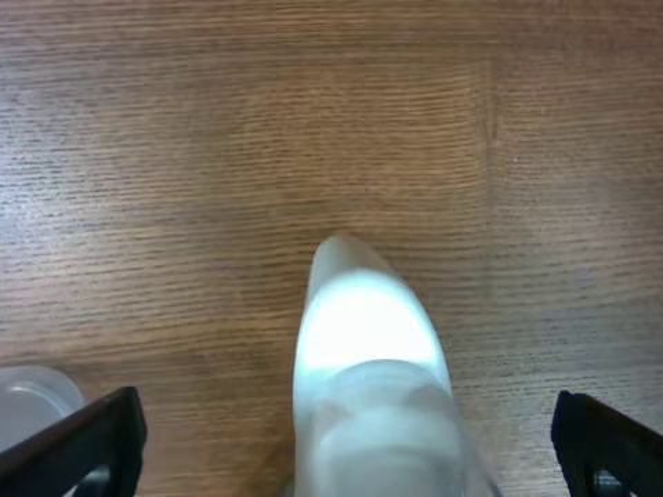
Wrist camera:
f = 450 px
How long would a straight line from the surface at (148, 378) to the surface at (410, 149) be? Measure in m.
approx. 0.142 m
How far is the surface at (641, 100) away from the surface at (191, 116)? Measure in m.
approx. 0.184 m
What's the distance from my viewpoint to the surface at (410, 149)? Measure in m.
approx. 0.179 m
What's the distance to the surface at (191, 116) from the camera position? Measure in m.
approx. 0.177 m
